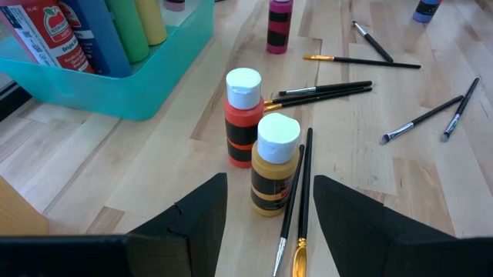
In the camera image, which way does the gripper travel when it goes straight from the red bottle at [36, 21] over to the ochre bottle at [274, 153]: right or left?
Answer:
right
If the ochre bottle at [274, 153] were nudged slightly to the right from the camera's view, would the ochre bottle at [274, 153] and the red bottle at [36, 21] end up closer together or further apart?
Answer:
further apart
